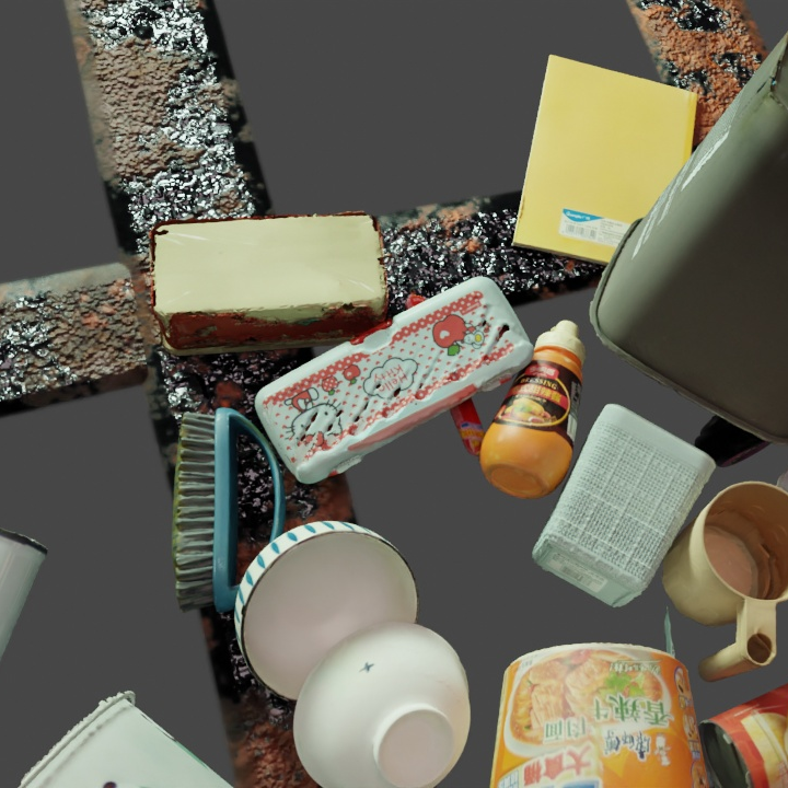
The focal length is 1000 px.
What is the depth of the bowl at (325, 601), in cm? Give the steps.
Opposite edges: (239, 648), (395, 547)
Physical span ~ 12.2 cm
Span in the image = sqrt((395 - 239)**2 + (648 - 547)**2) = 186 px
Depth = focal length * physical span / span in the image = 1000 * 12.2 / 186 = 65.6 cm
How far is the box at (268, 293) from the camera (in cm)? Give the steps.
Opposite edges: (152, 293), (386, 281)
Physical span ~ 17.5 cm
Span in the image = sqrt((386 - 152)**2 + (293 - 281)**2) = 234 px
Depth = focal length * physical span / span in the image = 1000 * 17.5 / 234 = 74.8 cm
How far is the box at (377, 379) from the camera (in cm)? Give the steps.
Opposite edges: (272, 444), (514, 310)
Physical span ~ 20.3 cm
Span in the image = sqrt((514 - 272)**2 + (444 - 310)**2) = 277 px
Depth = focal length * physical span / span in the image = 1000 * 20.3 / 277 = 73.3 cm
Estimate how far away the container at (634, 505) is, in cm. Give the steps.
Opposite edges: (665, 430), (577, 588)
Physical span ~ 13.0 cm
Span in the image = sqrt((665 - 577)**2 + (588 - 430)**2) = 181 px
Depth = focal length * physical span / span in the image = 1000 * 13.0 / 181 = 71.8 cm
